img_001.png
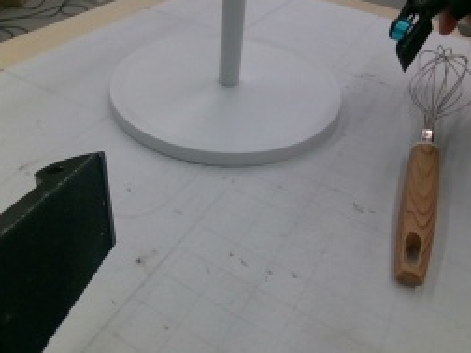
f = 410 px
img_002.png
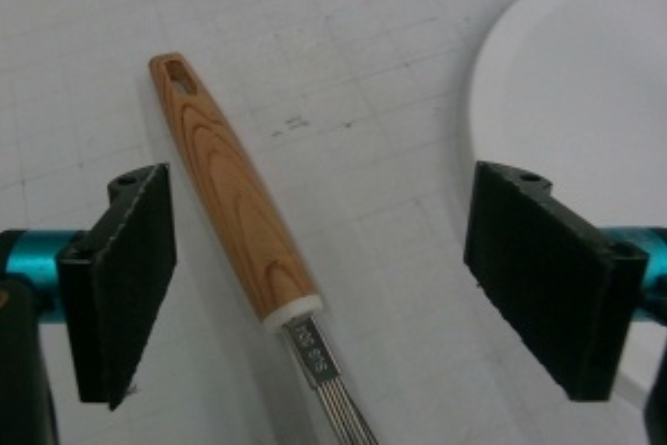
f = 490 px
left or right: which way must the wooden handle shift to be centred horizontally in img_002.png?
right
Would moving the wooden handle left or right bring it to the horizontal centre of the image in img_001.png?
left
